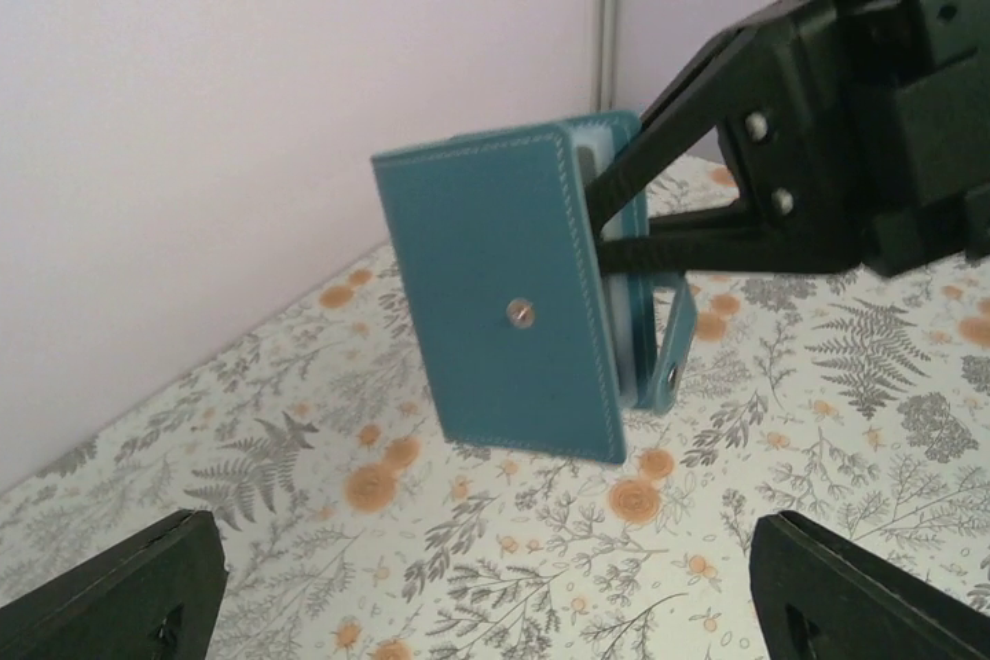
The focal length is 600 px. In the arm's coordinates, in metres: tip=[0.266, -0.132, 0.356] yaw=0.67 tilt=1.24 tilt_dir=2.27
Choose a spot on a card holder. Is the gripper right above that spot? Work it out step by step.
Card holder: at (480, 191)
Spot straight below the gripper: below the picture
Gap right in the picture ≈ -0.001 m
Gap up in the picture ≈ 0.104 m
Picture right, in the arm's axes = (cos(yaw), sin(yaw)) = (cos(0.67), sin(0.67)) = (0.784, 0.621)
Picture up, in the arm's axes = (-sin(yaw), cos(yaw)) = (-0.621, 0.784)
Move = gap right × picture right + gap up × picture up = -0.001 × (0.784, 0.621) + 0.104 × (-0.621, 0.784) = (-0.065, 0.081) m
Target = tip + move = (0.266, -0.132) + (-0.065, 0.081) = (0.201, -0.051) m
Length of the move = √((-0.065)² + 0.081²) = 0.104 m
Lined up (within 0.02 m)? 0.104 ≥ 0.02, so no
